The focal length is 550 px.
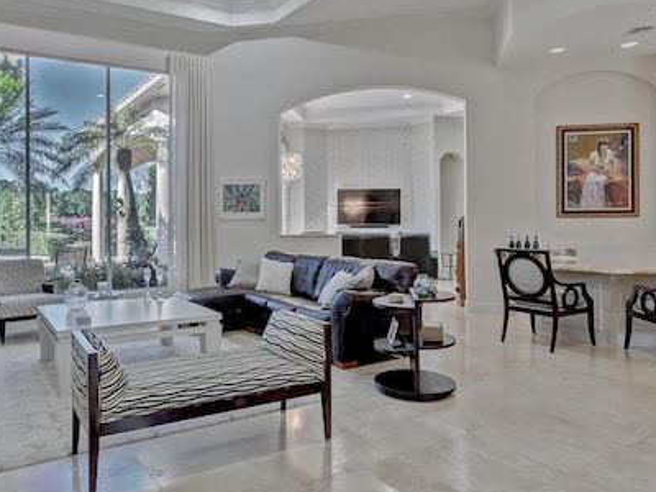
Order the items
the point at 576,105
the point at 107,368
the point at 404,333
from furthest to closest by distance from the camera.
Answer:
the point at 576,105 > the point at 404,333 > the point at 107,368

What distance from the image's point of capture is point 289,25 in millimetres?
7267

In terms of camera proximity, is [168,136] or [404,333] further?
[168,136]

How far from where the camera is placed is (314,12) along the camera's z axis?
675 centimetres

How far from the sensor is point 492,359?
500 cm

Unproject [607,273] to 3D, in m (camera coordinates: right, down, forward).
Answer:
(2.60, 0.24, 5.40)

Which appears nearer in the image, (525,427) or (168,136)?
(525,427)

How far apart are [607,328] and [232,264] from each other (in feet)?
15.2

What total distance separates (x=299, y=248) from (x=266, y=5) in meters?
3.33

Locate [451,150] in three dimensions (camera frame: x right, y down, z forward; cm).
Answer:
(249, -197, 1128)

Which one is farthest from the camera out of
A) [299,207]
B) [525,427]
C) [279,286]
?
[299,207]

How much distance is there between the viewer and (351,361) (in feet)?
15.5

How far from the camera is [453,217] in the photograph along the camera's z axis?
1163 centimetres

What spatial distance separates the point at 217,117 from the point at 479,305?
14.4 ft

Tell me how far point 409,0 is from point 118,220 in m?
4.78

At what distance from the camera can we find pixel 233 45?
759 centimetres

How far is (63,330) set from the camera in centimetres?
392

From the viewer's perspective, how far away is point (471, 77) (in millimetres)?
7139

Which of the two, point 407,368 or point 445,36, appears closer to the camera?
point 407,368

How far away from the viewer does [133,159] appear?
7.51 meters

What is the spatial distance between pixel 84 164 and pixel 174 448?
5299 mm

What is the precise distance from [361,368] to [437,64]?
4.39 metres

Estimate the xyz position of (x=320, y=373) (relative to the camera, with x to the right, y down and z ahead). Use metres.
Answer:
(-0.05, 0.72, 3.17)
